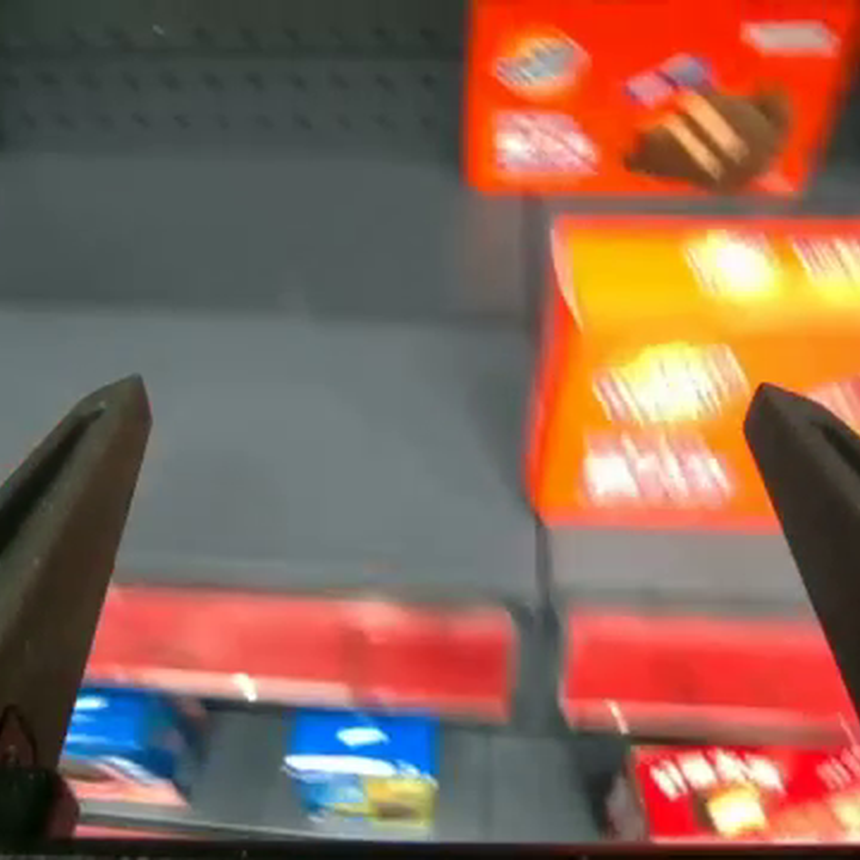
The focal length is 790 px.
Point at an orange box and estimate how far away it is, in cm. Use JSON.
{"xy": [643, 96], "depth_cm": 38.9}
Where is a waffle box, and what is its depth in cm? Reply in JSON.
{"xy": [705, 796], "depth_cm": 49.6}
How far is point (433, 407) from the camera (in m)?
0.33
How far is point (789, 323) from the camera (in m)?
0.21
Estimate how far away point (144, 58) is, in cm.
42.3
